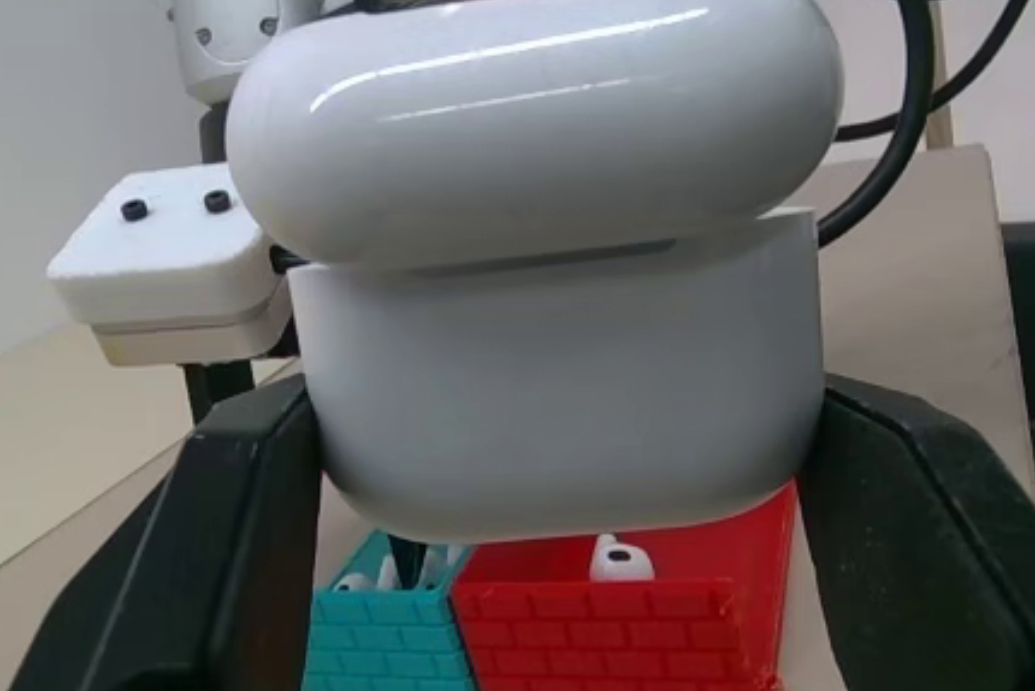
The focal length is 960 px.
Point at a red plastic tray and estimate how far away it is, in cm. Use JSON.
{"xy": [687, 641], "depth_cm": 21.0}
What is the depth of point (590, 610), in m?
0.217
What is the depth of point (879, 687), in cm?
7.8
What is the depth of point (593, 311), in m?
0.086
